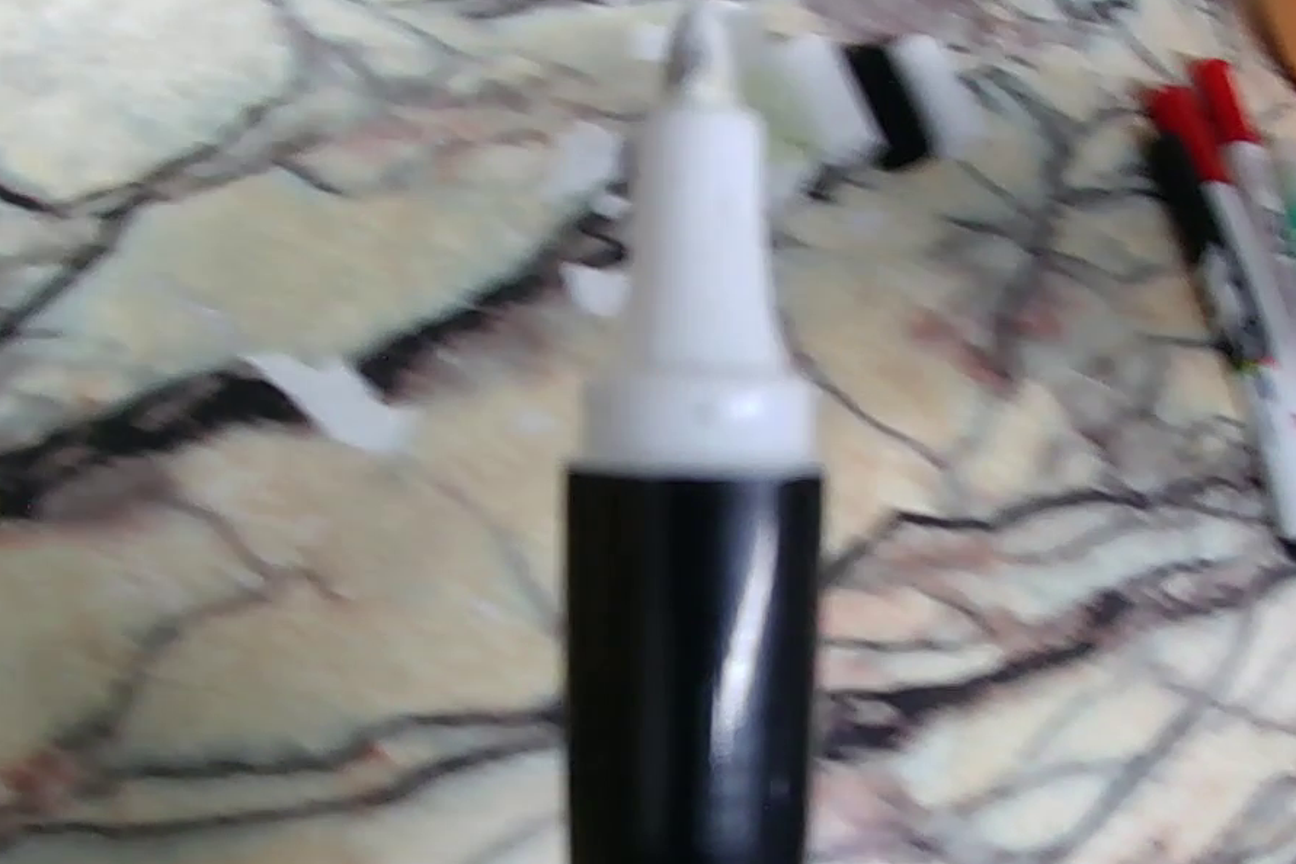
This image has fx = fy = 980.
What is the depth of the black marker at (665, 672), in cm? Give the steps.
True size ~ 1.2 cm
Opposite edges: (566, 671), (814, 675)
Apparent size = sqrt((814 - 566)**2 + (675 - 671)**2) = 248 px
Distance from the camera = focal length * true size / apparent size = 980 * 1.2 / 248 = 4.7 cm
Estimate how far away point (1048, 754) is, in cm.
21.7
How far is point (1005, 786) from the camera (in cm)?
21.1
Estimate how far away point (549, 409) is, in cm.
18.0
